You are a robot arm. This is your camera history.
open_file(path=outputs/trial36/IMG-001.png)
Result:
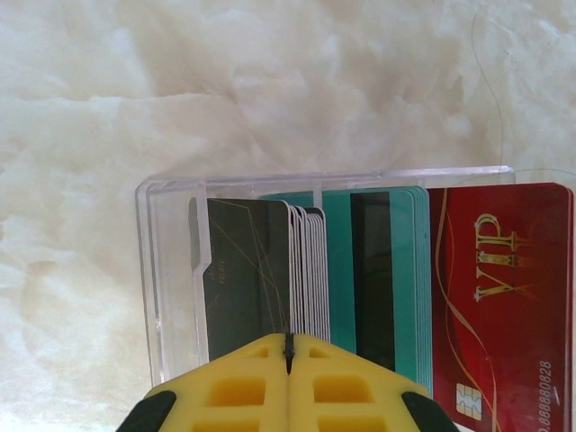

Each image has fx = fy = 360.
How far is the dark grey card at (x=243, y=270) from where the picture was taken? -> 0.112 m
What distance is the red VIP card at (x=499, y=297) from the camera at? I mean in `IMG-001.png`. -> 0.104 m
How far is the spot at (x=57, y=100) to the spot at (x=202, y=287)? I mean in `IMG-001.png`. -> 0.086 m
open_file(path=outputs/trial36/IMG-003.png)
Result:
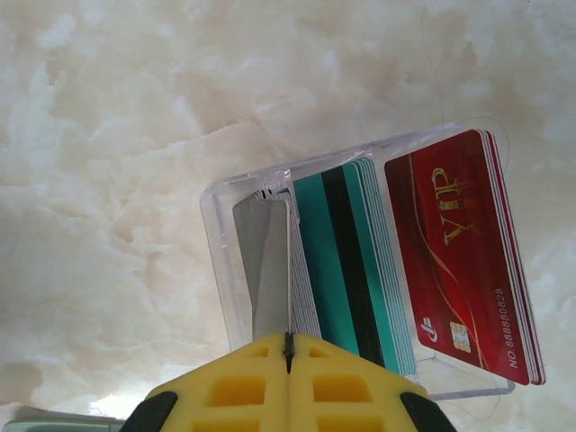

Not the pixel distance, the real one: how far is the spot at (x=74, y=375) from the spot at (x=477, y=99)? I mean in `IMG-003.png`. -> 0.275 m
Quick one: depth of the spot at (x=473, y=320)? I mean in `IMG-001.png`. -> 0.110 m
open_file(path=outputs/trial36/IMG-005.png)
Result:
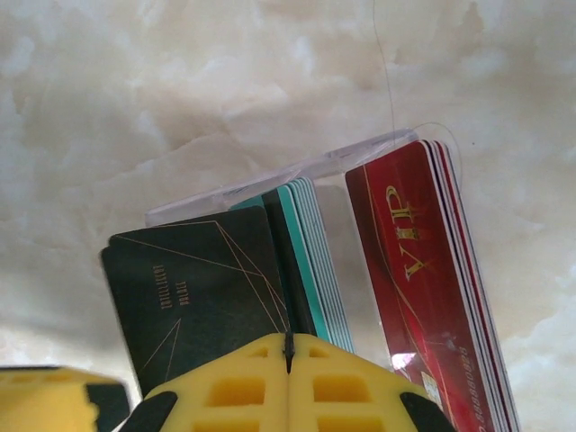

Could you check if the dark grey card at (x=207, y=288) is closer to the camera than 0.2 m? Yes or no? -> Yes
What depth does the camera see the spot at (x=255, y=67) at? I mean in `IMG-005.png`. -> 0.171 m
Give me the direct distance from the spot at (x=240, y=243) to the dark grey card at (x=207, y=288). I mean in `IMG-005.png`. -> 0.019 m
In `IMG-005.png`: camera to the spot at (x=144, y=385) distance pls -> 0.123 m
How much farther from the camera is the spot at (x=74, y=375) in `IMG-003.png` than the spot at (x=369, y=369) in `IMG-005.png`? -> 0.130 m
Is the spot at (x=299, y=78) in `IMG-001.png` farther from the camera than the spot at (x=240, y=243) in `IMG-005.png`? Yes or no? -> Yes
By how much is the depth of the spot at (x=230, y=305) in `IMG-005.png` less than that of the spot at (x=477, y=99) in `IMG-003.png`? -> 0.071 m
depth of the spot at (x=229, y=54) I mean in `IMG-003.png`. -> 0.198 m
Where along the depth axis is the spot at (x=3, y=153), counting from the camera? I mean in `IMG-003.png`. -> 0.203 m
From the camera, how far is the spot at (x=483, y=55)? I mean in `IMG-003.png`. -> 0.192 m
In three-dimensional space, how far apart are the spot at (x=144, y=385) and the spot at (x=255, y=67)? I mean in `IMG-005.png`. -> 0.144 m
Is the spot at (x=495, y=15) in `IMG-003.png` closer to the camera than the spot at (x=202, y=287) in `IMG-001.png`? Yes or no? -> No
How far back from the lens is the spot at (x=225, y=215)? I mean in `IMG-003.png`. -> 0.198 m
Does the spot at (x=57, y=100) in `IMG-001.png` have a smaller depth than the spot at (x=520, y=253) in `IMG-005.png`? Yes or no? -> Yes
